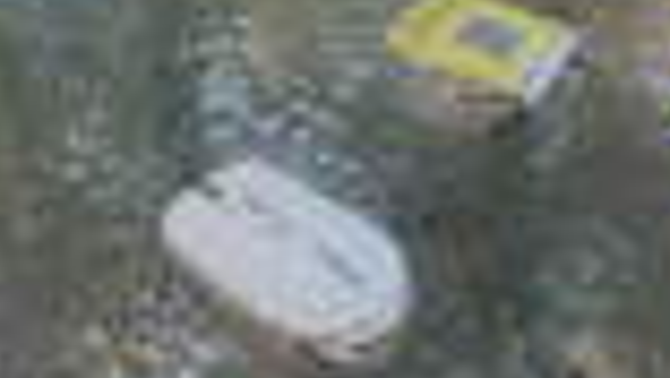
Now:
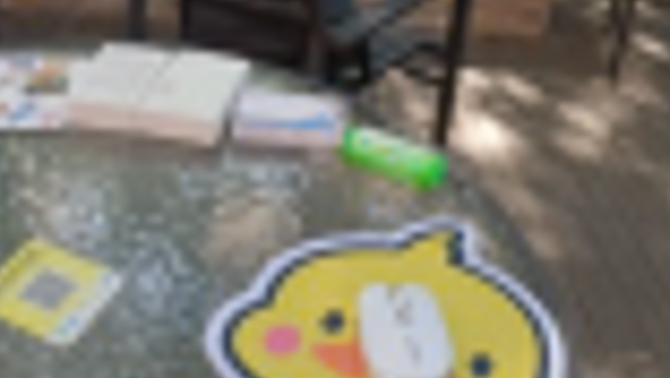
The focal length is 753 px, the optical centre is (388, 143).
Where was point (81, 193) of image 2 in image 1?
out of view
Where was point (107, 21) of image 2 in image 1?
out of view
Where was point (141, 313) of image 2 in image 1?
[611, 71]
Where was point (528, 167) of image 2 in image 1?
out of view
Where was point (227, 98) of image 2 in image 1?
out of view
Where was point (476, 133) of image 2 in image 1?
out of view
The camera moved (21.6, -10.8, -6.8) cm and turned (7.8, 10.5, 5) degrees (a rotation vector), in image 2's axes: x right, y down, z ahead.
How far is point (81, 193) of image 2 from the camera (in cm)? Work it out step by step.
In image 1: out of view, so can't triangulate
Depth by eye ~ 58.7 cm
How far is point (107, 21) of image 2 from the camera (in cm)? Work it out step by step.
In image 1: out of view, so can't triangulate
Depth by eye ~ 254.4 cm
